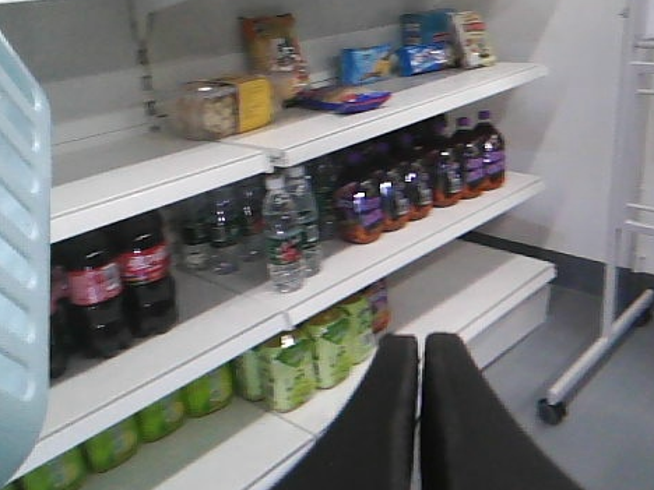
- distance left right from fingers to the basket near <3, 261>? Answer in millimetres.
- 122 mm to the left
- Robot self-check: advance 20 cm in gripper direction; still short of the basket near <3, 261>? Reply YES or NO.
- NO
